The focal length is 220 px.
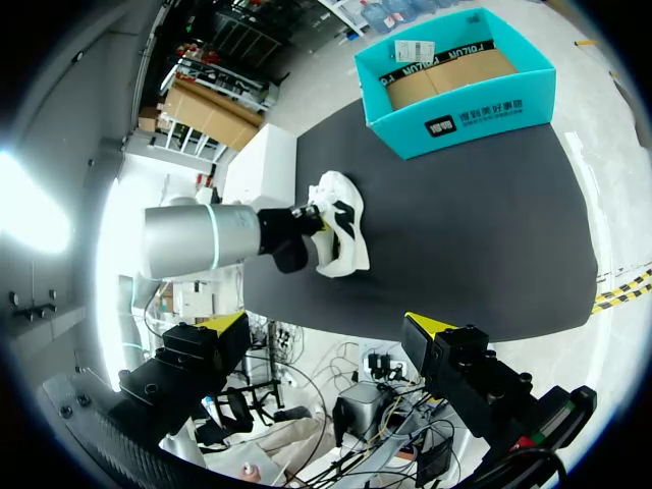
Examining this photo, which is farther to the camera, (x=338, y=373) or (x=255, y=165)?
(x=338, y=373)

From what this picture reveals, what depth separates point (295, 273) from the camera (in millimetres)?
686

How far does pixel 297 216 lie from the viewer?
1.292ft

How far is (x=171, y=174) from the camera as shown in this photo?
416.0 cm

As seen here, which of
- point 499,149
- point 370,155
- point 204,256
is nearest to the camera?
point 204,256

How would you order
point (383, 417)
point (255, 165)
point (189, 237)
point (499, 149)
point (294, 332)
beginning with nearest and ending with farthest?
point (189, 237)
point (499, 149)
point (255, 165)
point (383, 417)
point (294, 332)

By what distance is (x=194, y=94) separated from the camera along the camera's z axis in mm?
2338

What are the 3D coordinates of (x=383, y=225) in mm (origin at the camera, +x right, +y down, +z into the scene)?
(129, -34, 489)

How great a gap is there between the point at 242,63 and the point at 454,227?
4402 millimetres

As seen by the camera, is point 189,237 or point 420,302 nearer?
point 189,237

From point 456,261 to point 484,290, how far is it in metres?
0.082

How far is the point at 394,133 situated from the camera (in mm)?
374

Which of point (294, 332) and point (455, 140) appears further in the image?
point (294, 332)

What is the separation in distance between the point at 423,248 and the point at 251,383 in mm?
2093

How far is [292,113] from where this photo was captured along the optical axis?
2.561 meters

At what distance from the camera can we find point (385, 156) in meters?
0.506

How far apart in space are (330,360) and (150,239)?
1600mm

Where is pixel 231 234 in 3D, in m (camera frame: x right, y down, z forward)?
(-0.134, -0.008, 0.280)

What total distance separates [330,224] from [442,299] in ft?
0.929

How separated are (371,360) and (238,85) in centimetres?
412.0

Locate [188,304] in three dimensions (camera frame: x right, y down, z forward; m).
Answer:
(-2.470, 1.133, 3.144)

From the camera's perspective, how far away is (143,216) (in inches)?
7.61

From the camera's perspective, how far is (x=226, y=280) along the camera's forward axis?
312.1cm
